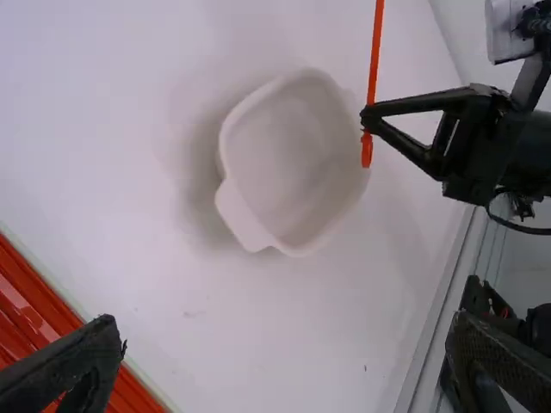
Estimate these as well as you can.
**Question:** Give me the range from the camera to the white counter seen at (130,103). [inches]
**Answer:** 10.0 inches

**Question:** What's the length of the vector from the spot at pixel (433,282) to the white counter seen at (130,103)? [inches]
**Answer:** 19.4 inches

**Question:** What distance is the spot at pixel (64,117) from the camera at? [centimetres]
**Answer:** 22.2 centimetres

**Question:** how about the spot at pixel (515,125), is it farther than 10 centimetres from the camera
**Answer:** yes

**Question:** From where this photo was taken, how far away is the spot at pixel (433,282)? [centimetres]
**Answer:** 53.3 centimetres

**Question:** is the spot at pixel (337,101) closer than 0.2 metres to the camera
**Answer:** no

